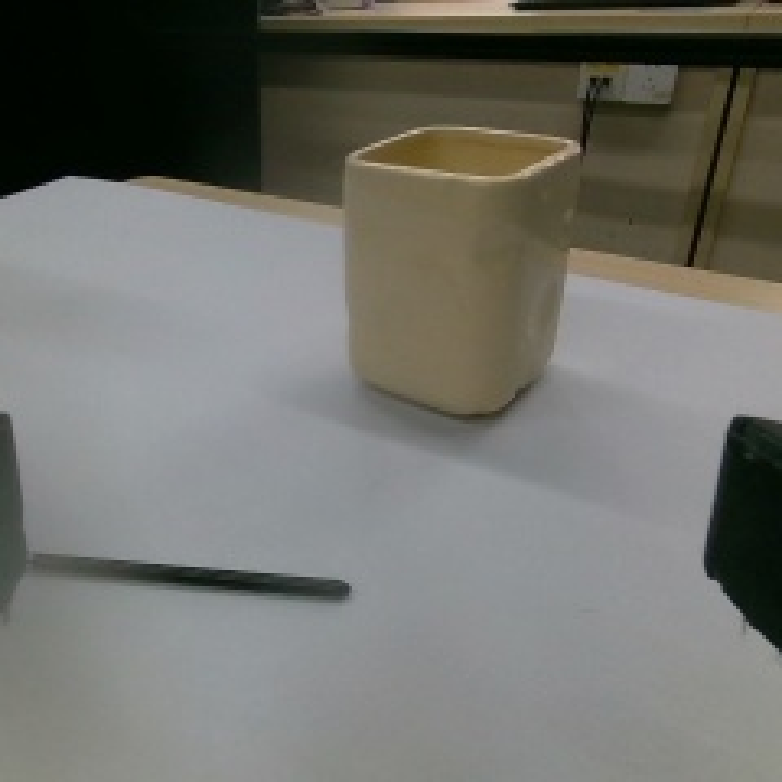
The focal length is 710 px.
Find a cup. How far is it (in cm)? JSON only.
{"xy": [461, 193], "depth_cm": 26.3}
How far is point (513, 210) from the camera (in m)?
0.265
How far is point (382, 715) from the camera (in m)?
0.197
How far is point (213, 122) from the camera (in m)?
1.379
